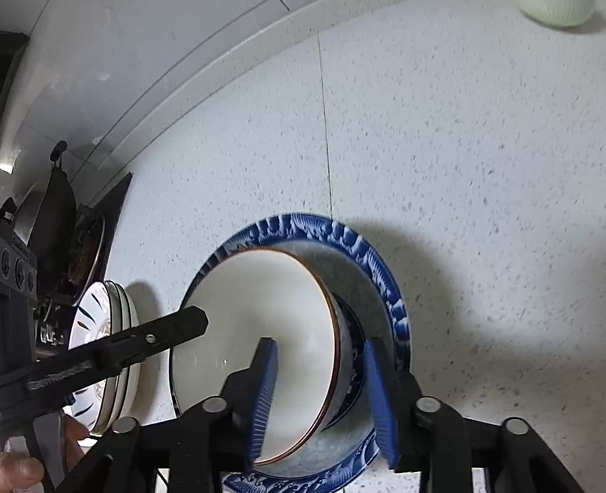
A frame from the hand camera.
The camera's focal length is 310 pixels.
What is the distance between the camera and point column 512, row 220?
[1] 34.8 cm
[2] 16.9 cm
2
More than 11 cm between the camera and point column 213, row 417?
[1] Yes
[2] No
2
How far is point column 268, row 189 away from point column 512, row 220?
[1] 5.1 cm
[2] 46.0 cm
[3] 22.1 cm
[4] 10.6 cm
3
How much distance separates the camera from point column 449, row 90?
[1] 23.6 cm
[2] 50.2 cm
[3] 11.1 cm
1
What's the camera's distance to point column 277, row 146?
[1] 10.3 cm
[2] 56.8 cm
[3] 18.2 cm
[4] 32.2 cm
4
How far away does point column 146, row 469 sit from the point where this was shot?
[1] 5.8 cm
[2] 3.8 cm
1
